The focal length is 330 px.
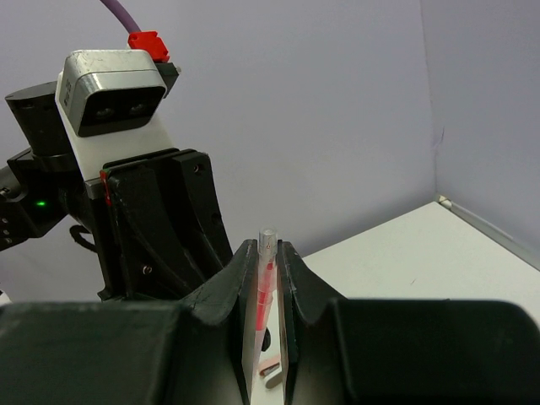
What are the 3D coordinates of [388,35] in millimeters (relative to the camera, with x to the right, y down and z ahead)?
(238, -323, 644)

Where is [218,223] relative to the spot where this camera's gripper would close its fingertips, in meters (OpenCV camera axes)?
(-0.030, -0.007, 0.061)

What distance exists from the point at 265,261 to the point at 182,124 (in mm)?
532

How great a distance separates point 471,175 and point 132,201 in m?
0.73

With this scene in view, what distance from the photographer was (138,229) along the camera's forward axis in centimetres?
17.6

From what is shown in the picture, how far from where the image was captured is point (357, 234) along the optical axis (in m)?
0.85

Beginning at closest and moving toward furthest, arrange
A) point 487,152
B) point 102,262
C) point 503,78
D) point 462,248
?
point 102,262
point 503,78
point 487,152
point 462,248

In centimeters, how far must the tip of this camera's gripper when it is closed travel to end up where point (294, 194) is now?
60.8

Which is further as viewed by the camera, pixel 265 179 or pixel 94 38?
pixel 265 179

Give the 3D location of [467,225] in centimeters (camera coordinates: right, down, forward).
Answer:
(43.8, 5.4, 71.8)

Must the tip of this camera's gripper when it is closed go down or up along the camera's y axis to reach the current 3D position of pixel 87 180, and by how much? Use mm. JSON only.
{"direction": "up", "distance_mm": 32}

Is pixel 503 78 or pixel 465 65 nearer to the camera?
pixel 503 78

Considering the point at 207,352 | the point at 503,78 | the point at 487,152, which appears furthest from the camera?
the point at 487,152

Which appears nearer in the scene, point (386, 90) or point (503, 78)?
point (503, 78)

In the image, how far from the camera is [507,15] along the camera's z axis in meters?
0.47

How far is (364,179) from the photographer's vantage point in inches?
30.67

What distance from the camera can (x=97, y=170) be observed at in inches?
7.29

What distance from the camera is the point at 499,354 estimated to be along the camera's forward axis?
0.098 ft

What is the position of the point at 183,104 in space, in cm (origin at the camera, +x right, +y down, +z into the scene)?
(-15.4, -17.9, 61.3)

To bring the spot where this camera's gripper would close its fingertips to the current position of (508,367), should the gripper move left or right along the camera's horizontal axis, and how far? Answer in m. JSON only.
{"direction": "right", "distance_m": 0.021}

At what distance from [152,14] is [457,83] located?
564 mm

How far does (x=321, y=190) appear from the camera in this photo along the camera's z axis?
0.77 metres

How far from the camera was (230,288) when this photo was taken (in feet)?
0.29

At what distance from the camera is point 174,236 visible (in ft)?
0.61

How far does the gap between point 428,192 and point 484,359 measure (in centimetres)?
90.5

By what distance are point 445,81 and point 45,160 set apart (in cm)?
69.6

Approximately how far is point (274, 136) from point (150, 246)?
533mm
